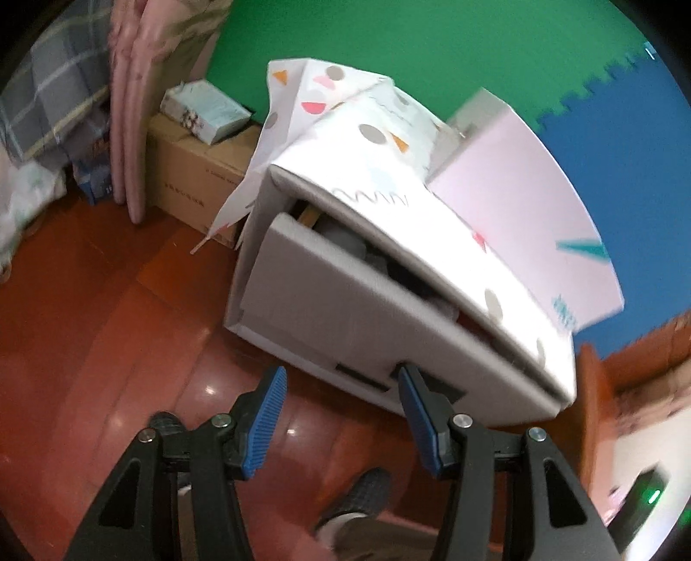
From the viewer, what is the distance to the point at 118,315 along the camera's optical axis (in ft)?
1.336

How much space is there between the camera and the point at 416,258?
0.580ft

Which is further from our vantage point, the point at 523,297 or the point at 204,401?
the point at 204,401

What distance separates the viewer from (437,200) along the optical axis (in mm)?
225

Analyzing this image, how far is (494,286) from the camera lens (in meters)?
0.217

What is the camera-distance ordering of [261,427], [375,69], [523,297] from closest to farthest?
[261,427], [523,297], [375,69]

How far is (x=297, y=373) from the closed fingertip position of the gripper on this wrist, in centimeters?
45.5

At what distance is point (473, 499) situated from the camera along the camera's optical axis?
0.042 metres

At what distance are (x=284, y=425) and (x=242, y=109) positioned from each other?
0.695 meters

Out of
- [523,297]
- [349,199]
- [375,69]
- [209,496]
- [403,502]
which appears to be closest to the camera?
[209,496]

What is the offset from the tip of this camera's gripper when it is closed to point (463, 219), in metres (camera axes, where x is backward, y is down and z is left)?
(-0.107, -0.111, -0.121)

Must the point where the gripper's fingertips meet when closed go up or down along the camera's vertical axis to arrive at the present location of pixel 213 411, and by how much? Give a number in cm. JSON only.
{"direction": "down", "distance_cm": 19.0}

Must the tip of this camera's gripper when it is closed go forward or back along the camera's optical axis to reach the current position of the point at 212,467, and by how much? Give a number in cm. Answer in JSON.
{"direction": "back", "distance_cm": 7.8}

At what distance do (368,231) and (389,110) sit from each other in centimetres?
23.0

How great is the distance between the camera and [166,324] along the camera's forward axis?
0.458 m

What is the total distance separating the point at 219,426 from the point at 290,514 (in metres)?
0.550

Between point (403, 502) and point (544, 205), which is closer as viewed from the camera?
point (544, 205)

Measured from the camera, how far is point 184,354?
456mm

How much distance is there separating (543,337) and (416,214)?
22.1cm

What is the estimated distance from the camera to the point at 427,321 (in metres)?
0.202

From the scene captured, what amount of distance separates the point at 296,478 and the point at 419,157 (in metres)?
0.597

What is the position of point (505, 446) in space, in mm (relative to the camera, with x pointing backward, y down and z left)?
(-62, 47, -52)

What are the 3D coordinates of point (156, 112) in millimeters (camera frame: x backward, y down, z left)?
(-356, -392, 393)

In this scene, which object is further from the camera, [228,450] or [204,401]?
[204,401]

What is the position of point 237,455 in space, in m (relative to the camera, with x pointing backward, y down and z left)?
(-0.061, 0.045, 0.029)

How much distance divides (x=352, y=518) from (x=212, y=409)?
343mm

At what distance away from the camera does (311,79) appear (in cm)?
30.8
